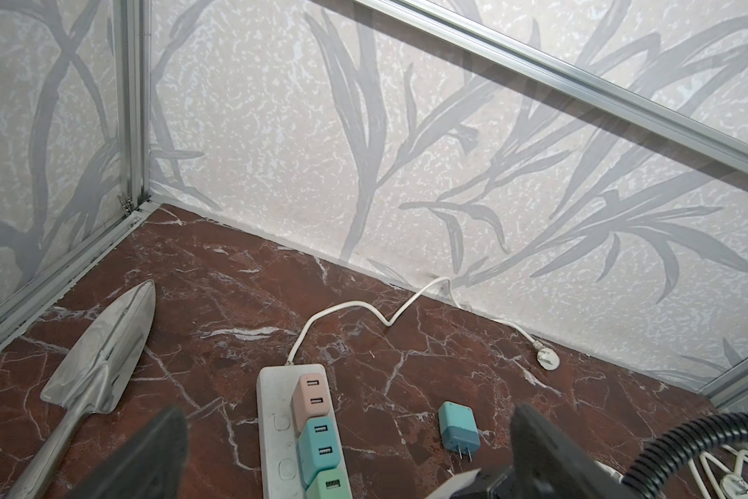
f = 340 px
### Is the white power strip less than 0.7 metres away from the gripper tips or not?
Yes

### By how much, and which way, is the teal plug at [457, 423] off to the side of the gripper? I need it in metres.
Best guess: 0.137 metres right.

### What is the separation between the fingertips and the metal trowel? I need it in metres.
I'd put it at 0.361 metres.

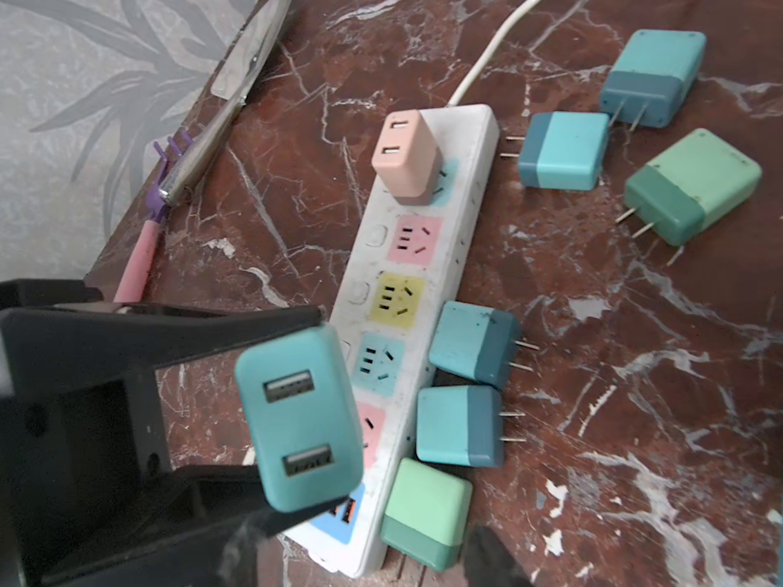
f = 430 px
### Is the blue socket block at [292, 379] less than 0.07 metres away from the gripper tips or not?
Yes

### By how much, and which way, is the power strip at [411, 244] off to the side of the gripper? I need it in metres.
Best guess: 0.036 metres right.

